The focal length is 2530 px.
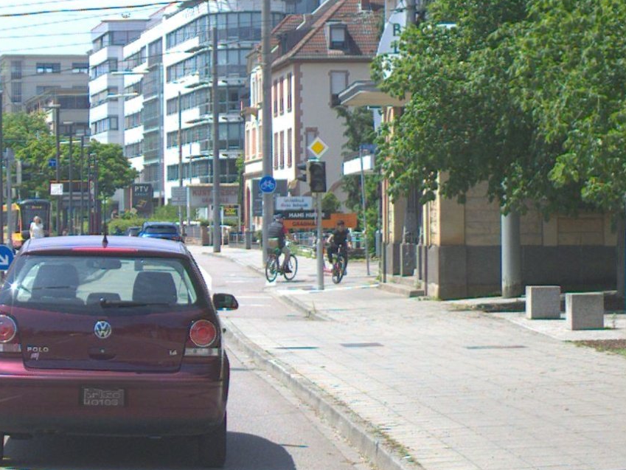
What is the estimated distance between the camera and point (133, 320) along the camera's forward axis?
15283 millimetres

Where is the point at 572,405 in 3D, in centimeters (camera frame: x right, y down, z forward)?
(207, 135, 2034)

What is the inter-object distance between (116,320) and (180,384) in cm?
57

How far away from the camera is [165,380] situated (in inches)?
602

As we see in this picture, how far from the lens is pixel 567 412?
1937cm

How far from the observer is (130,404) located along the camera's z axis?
50.0 ft

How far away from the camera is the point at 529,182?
1672 inches

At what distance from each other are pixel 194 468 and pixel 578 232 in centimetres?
3346

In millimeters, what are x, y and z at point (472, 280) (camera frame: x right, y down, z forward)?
(3074, 872, 49042)

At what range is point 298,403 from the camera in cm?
2299

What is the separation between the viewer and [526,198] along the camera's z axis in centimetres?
4207

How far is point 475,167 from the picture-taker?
4327 centimetres

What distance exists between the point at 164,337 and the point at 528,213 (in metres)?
26.3

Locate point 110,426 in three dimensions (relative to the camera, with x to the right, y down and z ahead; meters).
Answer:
(-1.21, 1.14, 15.14)

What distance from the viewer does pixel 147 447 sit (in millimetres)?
15222

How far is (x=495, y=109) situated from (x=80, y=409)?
91.8ft
